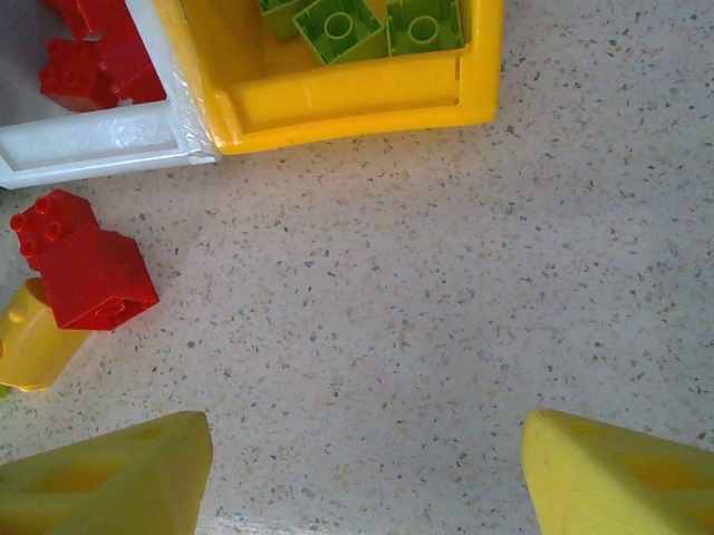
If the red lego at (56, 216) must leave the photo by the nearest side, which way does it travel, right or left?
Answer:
left
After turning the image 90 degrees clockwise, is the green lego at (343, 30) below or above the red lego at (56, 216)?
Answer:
below
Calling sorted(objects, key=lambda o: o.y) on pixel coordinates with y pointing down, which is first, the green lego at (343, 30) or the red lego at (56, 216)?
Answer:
the green lego
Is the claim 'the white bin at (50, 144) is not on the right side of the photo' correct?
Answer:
yes
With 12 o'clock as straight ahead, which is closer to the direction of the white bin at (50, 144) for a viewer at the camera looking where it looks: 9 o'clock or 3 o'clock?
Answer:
9 o'clock
